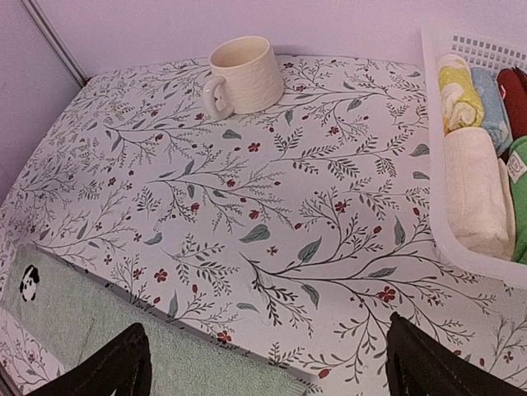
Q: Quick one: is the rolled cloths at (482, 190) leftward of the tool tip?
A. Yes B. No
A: B. No
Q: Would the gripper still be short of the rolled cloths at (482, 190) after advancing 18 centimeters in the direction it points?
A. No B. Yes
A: A. No
